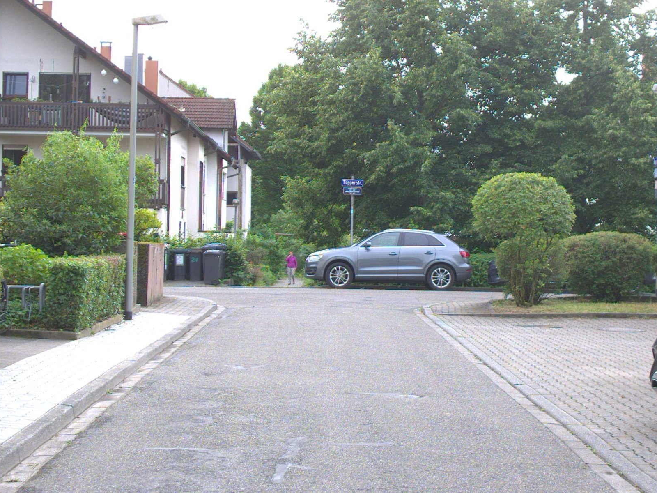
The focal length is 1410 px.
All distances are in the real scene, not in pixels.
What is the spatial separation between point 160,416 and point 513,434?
9.18 feet

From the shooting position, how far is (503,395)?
1320cm

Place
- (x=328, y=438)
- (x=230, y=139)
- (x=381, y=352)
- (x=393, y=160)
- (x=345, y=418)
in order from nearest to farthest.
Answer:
(x=328, y=438)
(x=345, y=418)
(x=381, y=352)
(x=393, y=160)
(x=230, y=139)

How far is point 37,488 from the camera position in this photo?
332 inches

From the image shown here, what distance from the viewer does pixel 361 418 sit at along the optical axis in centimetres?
1113

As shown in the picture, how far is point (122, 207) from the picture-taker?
71.1 ft

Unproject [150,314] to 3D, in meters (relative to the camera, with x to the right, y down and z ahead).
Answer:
(-2.85, 1.08, 22.56)

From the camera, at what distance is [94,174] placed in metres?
21.5

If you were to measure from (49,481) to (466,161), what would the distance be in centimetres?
3292

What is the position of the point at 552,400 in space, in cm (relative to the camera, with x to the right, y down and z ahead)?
(204, 140, 1283)

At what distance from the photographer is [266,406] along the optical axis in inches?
462

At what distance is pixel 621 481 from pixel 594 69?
32194mm

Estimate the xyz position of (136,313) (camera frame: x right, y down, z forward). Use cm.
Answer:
(-289, 100, 2109)

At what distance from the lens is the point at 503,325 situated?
23.1 m

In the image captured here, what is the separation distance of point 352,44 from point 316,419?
31.4m

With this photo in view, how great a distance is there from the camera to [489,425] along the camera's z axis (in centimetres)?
1100

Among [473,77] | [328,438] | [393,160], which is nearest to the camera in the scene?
[328,438]

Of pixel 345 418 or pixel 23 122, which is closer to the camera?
pixel 345 418

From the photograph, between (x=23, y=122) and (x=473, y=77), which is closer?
(x=473, y=77)

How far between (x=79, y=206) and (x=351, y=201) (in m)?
23.5

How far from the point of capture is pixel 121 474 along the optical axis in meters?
8.65

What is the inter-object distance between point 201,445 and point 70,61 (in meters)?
45.8

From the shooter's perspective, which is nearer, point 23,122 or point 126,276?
point 126,276
